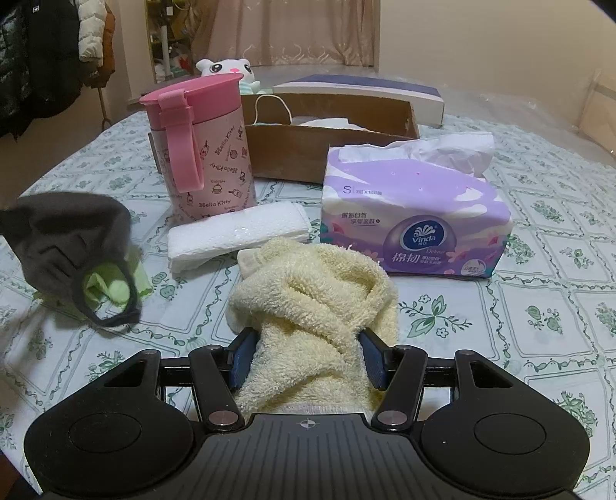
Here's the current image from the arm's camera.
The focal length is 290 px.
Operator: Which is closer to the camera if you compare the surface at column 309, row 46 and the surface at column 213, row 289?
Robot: The surface at column 213, row 289
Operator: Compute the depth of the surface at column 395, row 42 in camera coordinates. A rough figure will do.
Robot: 98cm
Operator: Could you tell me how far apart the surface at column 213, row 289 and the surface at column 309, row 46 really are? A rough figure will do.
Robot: 214cm
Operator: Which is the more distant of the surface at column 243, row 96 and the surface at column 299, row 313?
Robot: The surface at column 243, row 96
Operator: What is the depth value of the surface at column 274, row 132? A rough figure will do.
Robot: 27cm
